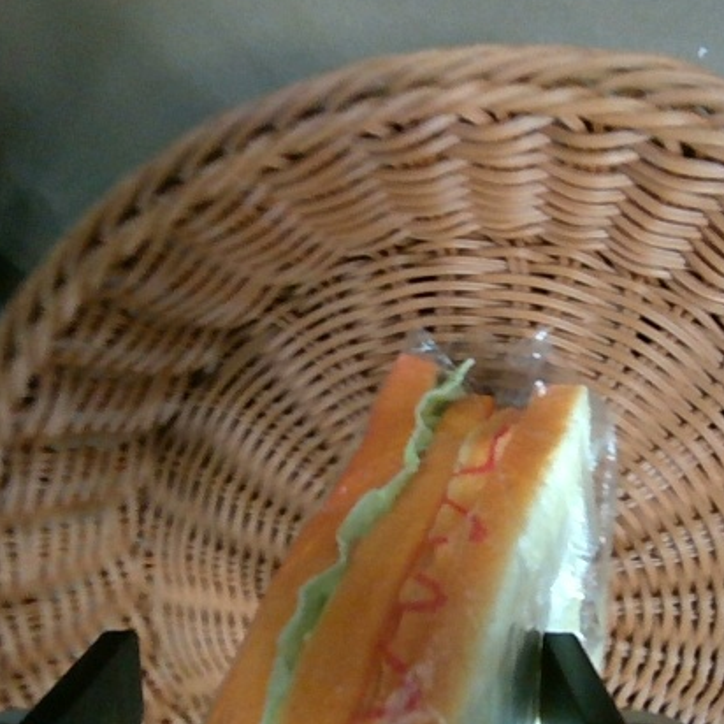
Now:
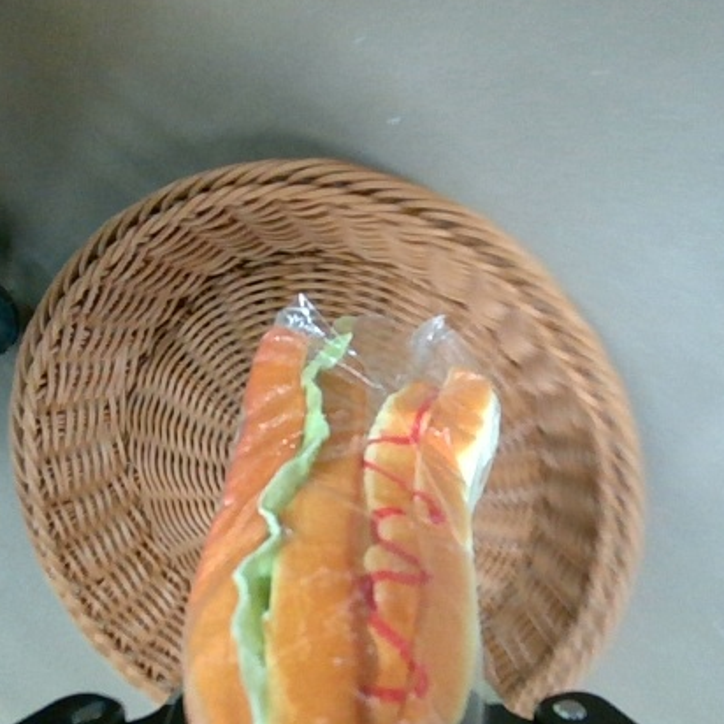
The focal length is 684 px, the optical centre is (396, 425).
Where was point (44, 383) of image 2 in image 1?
[29, 397]
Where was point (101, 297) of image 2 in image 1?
[164, 260]
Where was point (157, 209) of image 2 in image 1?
[313, 112]
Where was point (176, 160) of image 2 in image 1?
[315, 62]
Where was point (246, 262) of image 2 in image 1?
[411, 244]
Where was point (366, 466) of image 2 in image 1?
moved
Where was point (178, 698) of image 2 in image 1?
on the gripper
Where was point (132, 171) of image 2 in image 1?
[235, 69]
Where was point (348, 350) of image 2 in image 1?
moved
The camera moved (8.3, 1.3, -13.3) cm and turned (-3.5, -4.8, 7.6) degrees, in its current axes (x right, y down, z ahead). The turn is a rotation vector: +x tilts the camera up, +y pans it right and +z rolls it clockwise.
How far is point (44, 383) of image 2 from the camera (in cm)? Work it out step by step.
In image 1: (29, 397)
Lens distortion: small
With the camera's turn undone = (29, 397) rotated by (3.5, 4.8, -7.6) degrees = (96, 400)
Shift in x = 96 - 44 = 52 px
Pixels from centre = 96 - 396 = -300 px
Depth = (focal length · move right - pixels from centre · move ahead) / shift = (684 · 8.3 - (-300) · (-13.3)) / 52 = (5677.2 - 3990) / 52 = 1687.2 / 52 = 32.4 cm
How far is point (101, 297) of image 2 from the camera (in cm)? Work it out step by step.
In image 1: (164, 260)
Lens distortion: small
With the camera's turn undone = (164, 260) rotated by (3.5, 4.8, -7.6) degrees = (201, 248)
Shift in x = 201 - 101 = 100 px
Pixels from centre = 201 - 396 = -195 px
Depth = (focal length · move right - pixels from centre · move ahead) / shift = (684 · 8.3 - (-195) · (-13.3)) / 100 = (5677.2 - 2593.5) / 100 = 3083.7 / 100 = 30.8 cm
